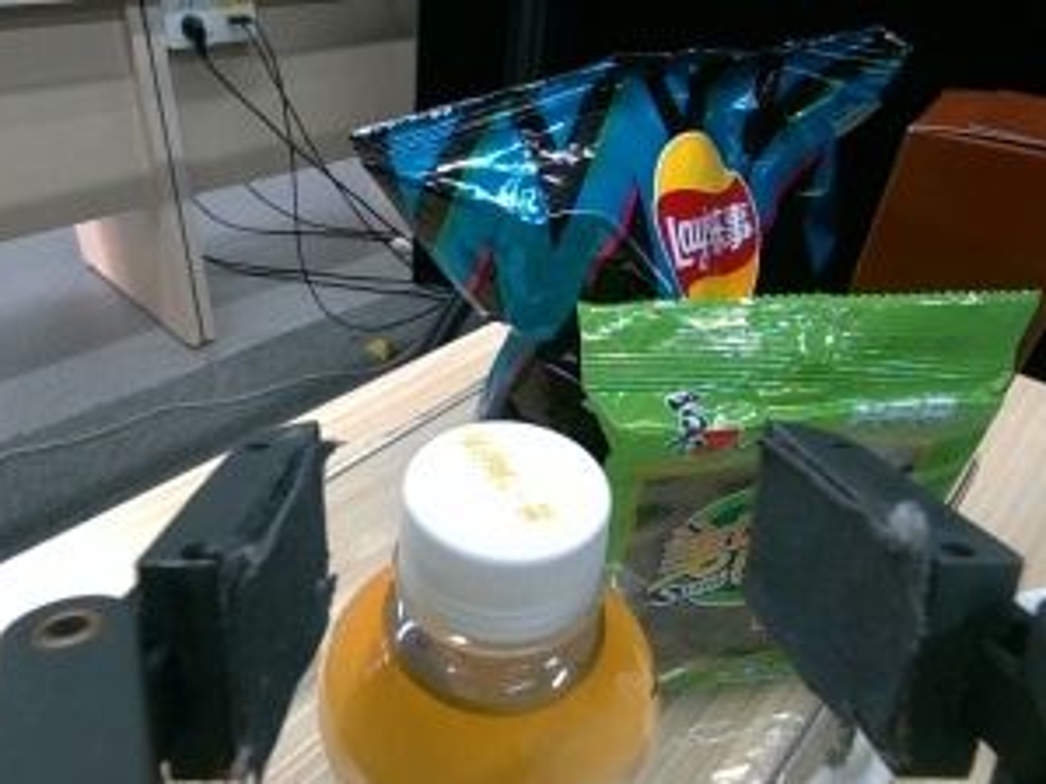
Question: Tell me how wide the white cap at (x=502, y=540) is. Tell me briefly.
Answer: Maybe 27 millimetres.

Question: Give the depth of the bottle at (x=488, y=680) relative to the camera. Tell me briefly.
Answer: Somewhere near 110 millimetres.

